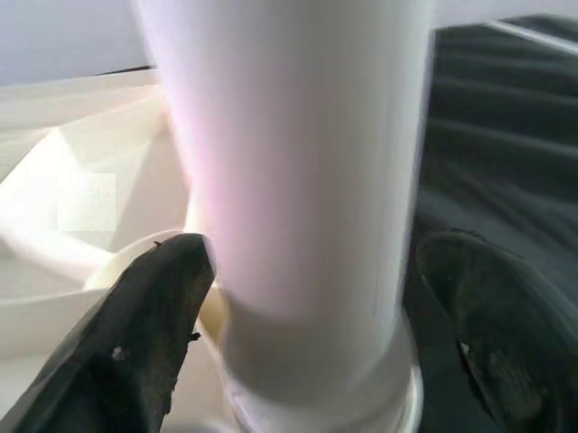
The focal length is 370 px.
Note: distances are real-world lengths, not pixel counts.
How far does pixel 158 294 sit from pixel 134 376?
15 millimetres

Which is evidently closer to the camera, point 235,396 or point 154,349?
point 154,349

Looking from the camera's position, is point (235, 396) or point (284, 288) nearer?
point (284, 288)

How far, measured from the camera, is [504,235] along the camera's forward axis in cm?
23.1

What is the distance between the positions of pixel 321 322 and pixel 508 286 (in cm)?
3.6

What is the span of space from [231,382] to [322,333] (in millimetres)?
41

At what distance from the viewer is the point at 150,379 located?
0.210 feet

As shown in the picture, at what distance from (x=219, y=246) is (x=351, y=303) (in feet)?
0.082

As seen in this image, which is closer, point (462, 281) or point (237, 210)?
point (237, 210)

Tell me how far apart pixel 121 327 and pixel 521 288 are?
0.070m

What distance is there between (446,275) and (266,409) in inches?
2.11

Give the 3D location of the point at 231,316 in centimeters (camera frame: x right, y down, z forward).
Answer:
(-1.2, 2.1, 7.5)

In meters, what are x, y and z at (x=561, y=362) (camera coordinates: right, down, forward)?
(0.044, 0.024, 0.058)

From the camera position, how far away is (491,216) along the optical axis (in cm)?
24.7

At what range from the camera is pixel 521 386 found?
6.4 centimetres

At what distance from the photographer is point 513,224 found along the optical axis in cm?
23.8

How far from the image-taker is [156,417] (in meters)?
0.066

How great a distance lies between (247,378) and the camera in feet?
0.279

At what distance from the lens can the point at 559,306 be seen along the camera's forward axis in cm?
6.1

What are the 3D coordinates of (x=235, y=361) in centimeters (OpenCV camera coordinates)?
(-1.2, 3.4, 8.5)

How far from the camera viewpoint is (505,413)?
0.067 meters
